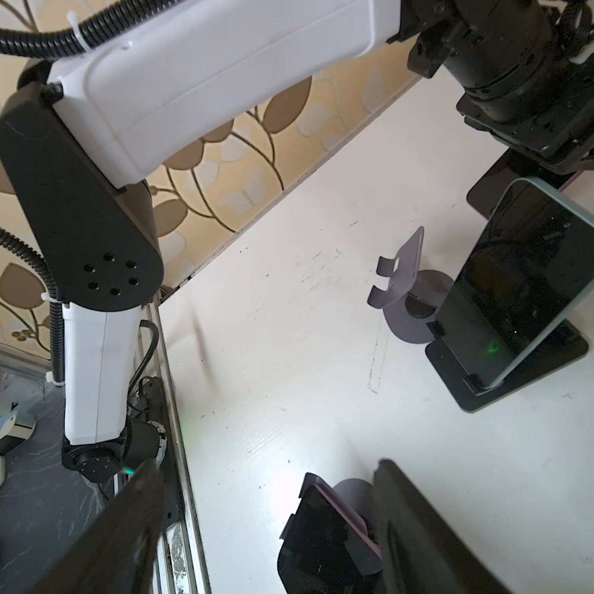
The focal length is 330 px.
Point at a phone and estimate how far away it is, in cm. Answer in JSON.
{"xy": [545, 252], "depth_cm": 20.1}
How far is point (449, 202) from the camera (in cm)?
40.8
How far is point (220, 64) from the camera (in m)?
0.169
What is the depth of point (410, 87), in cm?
53.0
